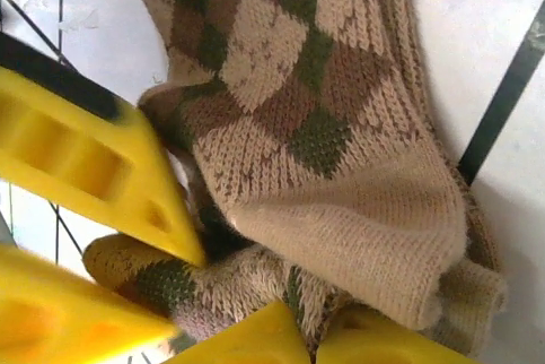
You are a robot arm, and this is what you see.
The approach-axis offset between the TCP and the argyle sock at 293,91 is 2.3 cm.
